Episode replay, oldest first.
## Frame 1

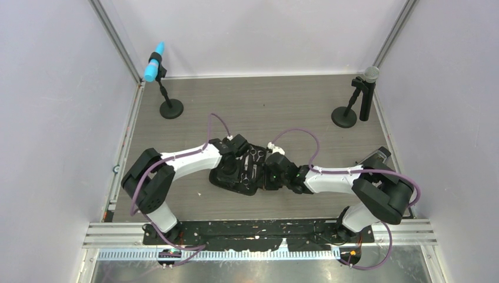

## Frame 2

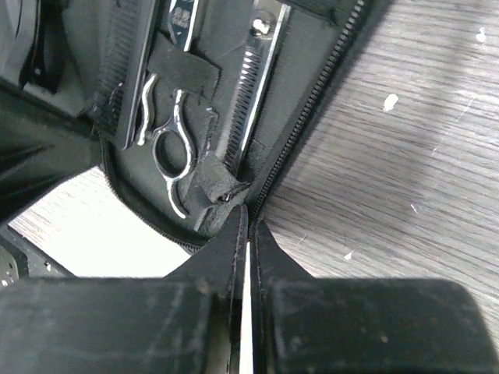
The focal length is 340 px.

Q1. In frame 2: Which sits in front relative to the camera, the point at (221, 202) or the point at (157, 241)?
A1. the point at (221, 202)

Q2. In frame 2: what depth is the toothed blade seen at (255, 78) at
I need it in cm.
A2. 12.7 centimeters

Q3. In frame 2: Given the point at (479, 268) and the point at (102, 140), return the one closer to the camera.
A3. the point at (479, 268)

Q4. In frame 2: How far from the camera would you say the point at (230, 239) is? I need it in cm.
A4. 11.4 centimeters

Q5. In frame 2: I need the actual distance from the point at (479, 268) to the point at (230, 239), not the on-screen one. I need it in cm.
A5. 8.5 centimeters

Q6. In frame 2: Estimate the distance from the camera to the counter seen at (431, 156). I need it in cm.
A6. 10.9 centimeters

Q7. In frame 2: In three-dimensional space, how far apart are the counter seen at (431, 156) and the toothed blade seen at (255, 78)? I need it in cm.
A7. 6.8 centimeters

